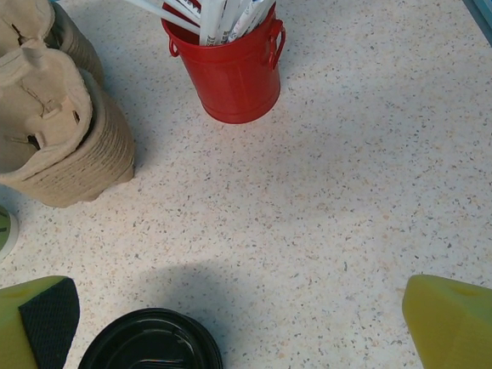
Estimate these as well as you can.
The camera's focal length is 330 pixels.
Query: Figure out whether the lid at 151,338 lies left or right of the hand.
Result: Left, no doubt.
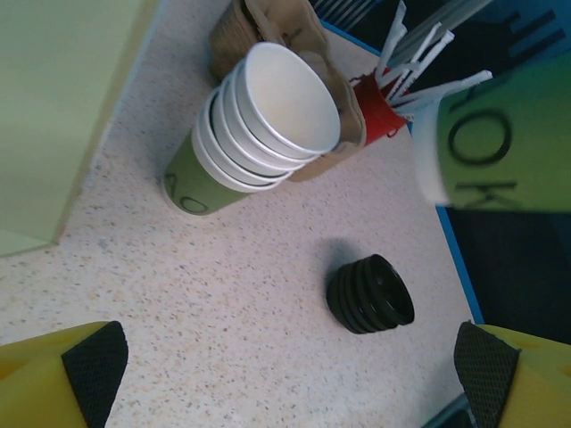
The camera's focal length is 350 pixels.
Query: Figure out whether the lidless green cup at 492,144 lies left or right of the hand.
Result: Right, no doubt.
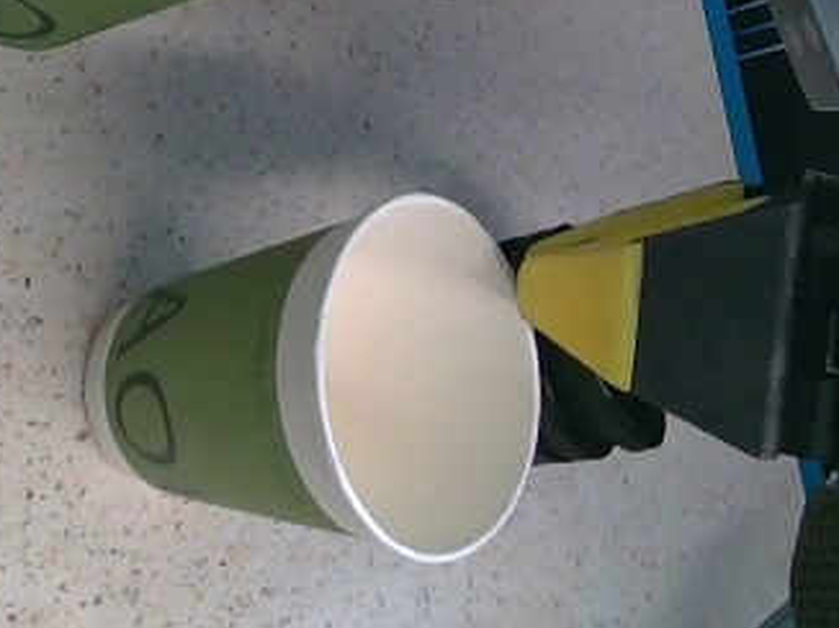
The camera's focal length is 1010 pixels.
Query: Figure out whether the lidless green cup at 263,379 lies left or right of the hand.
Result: Left, no doubt.
